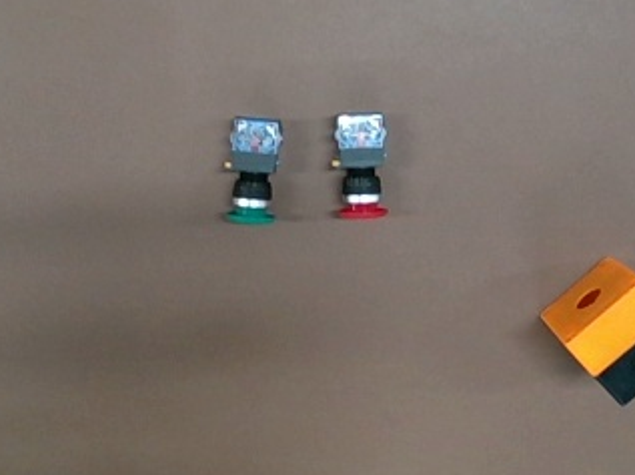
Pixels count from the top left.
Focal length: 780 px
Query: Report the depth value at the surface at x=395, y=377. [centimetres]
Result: Approximately 63.2 cm
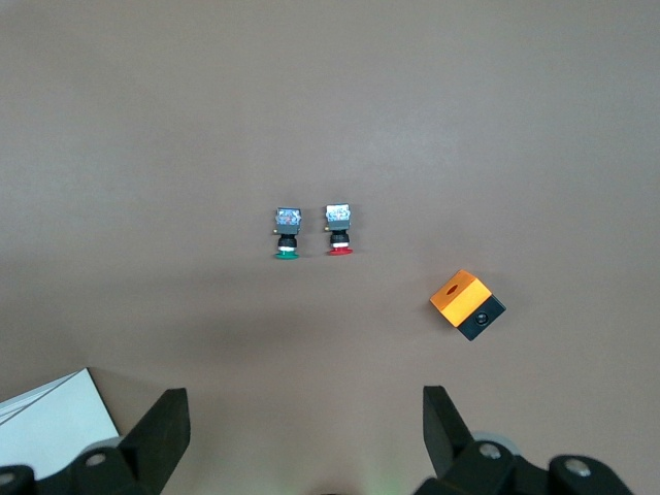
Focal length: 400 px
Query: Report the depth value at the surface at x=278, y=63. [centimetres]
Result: Approximately 60.4 cm
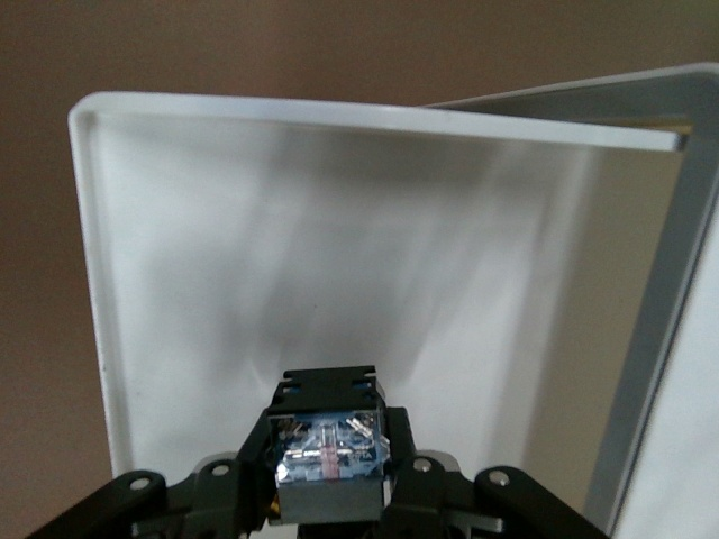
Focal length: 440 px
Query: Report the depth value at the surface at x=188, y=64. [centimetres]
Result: Approximately 31.2 cm
